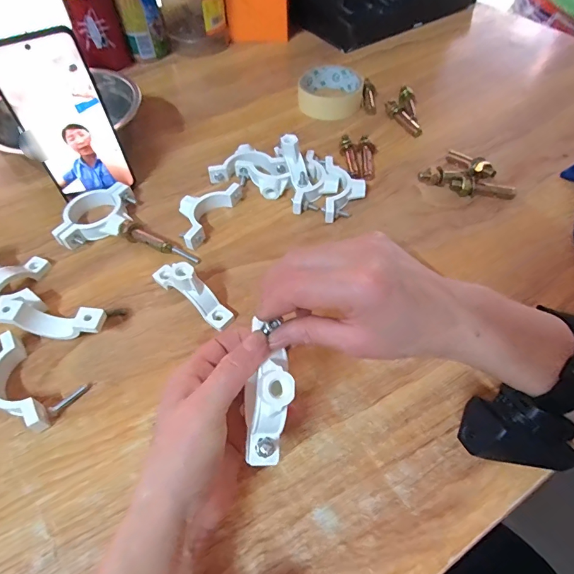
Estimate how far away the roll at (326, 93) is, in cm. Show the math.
Endpoints: (297, 92), (362, 92)
True size ≈ 8.8 cm
Apparent size = 362 − 297 = 65 px
Focal length ≈ 390 px
Depth = focal length × true size / apparent size = 390 × 8.8 / 65 = 52.8 cm
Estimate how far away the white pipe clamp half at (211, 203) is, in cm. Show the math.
Endpoints: (241, 184), (186, 247)
True size ≈ 8.6 cm
Apparent size = √((241 − 186)² + (247 − 184)²) = 84 px
Depth = focal length × true size / apparent size = 390 × 8.6 / 84 = 39.9 cm
